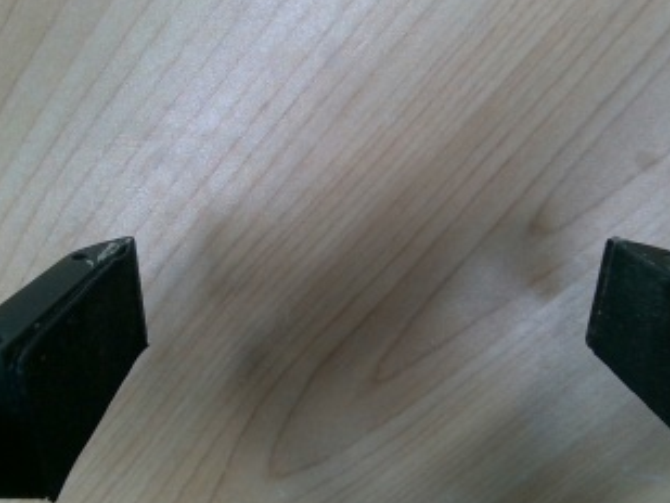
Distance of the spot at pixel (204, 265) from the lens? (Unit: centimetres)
11.2 cm

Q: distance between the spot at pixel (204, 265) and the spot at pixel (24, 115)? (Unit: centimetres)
5.3 cm

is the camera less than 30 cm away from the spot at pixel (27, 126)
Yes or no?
yes

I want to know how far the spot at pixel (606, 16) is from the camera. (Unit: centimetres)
9.4 cm

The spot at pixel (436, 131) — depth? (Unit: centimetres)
10.1 cm

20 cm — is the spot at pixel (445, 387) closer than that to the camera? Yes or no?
yes

